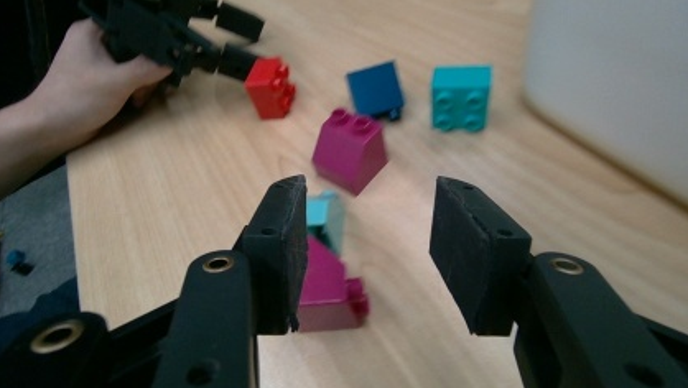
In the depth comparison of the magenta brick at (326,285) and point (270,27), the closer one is the magenta brick at (326,285).
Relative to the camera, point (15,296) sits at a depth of 105.5 cm.
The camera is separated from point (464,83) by 19.4 cm.
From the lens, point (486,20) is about 28.3 cm away.
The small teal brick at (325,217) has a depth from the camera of 15.8 cm.
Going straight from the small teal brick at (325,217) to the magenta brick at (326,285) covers 3.2 cm.
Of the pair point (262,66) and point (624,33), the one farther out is point (262,66).
